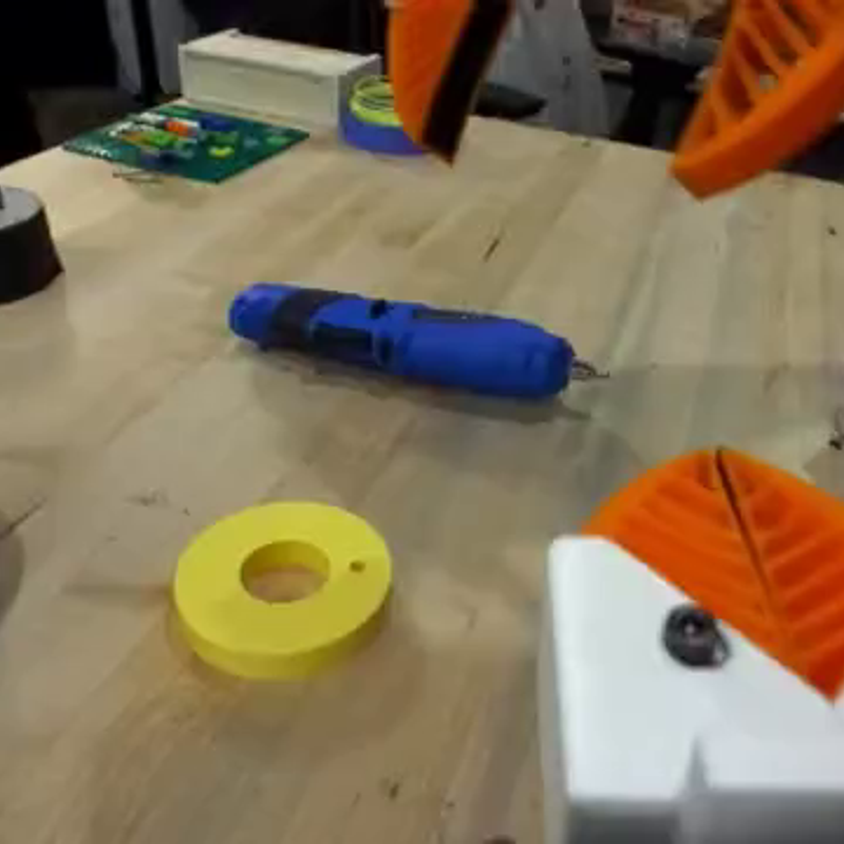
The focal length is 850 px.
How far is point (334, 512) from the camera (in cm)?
39.0
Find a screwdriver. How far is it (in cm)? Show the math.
Pixel: (399, 343)
Endpoints: (228, 311), (579, 370)
Span in the image = √((579 − 228)² + (370 − 311)²) = 356 px
Physical span ≈ 21.2 cm
Depth = focal length × physical span ÷ span in the image = 850 × 21.2 ÷ 356 = 50.6 cm
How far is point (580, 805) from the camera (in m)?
0.089
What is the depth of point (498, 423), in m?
0.484
